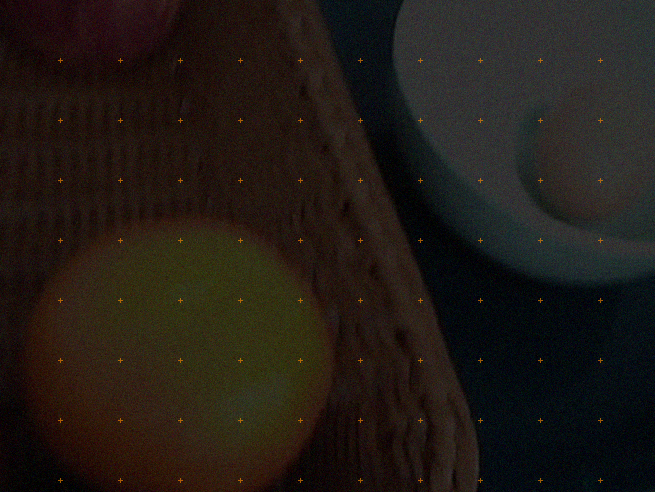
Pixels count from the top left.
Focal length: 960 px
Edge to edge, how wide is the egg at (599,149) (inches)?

1.7

